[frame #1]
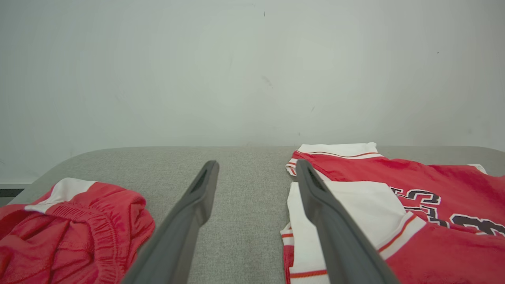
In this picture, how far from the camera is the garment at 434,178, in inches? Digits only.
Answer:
11.7
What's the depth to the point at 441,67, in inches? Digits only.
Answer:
23.6
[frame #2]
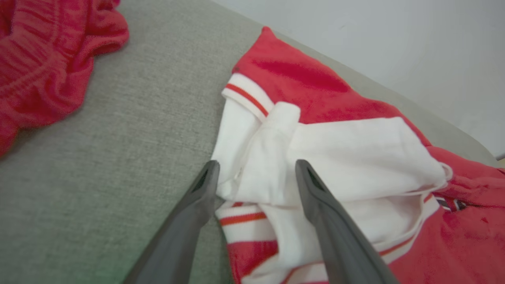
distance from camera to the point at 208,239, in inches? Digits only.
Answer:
3.3
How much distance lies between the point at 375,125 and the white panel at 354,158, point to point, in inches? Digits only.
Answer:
1.0
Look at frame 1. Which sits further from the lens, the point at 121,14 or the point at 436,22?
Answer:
point at 436,22
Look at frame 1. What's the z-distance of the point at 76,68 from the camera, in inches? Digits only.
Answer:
19.7
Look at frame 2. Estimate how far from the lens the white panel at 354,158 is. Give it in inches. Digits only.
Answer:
4.2
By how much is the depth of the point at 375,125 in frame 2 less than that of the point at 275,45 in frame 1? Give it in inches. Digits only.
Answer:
16.2
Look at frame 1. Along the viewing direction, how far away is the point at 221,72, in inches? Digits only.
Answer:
21.4
